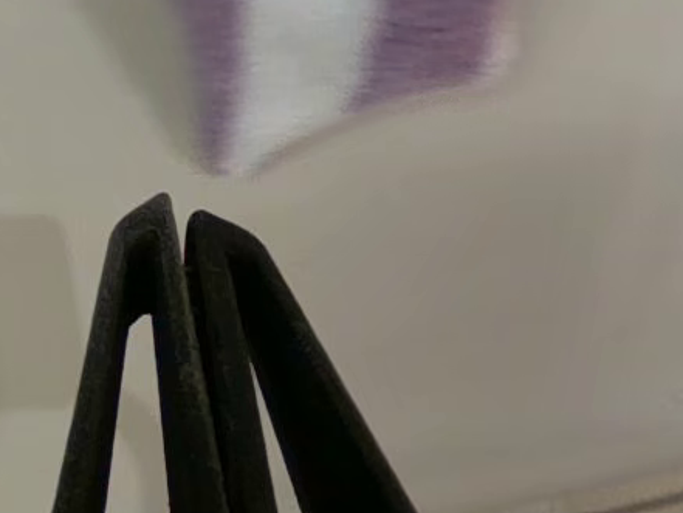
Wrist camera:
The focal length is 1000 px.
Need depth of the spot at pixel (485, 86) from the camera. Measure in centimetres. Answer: 24.6 centimetres.
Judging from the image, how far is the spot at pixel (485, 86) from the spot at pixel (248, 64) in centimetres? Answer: 5.5 centimetres.
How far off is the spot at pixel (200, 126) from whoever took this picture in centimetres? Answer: 24.4 centimetres.
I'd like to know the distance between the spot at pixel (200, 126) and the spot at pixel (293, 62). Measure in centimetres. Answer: 2.7 centimetres.
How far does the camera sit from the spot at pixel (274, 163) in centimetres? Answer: 24.9 centimetres.
